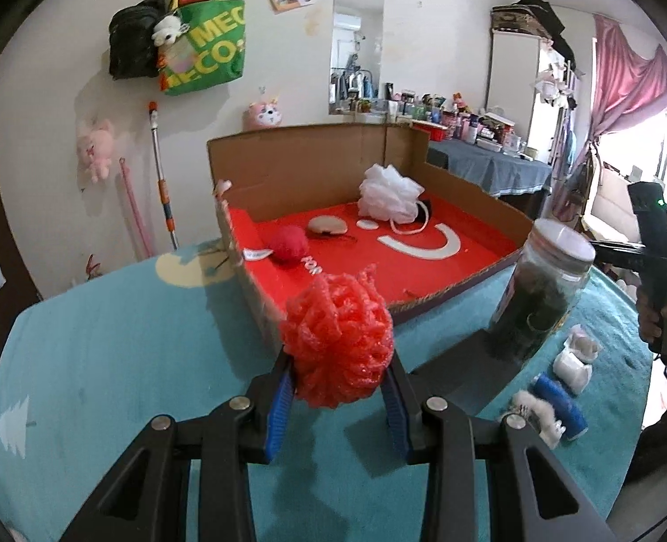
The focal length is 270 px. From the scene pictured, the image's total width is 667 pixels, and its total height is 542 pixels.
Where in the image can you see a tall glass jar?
(545, 287)

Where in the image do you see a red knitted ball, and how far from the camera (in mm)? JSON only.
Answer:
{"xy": [289, 243], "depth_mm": 297}

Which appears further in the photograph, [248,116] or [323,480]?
[248,116]

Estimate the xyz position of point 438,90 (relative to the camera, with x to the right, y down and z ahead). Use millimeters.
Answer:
(664, -1168, 1366)

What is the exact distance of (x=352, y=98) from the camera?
3.916ft

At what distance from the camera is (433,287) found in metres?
0.283

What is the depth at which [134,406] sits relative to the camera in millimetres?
158

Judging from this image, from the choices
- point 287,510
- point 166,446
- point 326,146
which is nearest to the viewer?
point 166,446

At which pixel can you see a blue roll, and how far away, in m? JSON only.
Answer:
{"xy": [559, 398], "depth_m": 0.153}

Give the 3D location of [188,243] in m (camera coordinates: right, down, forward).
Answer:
(-0.720, -0.142, 1.211)

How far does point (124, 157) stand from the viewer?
2.726 ft

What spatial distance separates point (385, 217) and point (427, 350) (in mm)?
228

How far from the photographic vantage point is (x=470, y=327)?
24.2cm

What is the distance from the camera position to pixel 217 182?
31.0cm

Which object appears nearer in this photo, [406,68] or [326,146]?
[326,146]

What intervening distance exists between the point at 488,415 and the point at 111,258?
4.906 ft

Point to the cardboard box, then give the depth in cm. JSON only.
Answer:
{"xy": [292, 162], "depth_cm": 36.9}

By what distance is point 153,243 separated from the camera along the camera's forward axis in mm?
1109

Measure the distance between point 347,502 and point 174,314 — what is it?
0.767 ft

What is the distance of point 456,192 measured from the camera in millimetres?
408

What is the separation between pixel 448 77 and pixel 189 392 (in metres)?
1.989

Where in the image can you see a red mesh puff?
(339, 342)

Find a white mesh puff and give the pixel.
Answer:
[390,194]
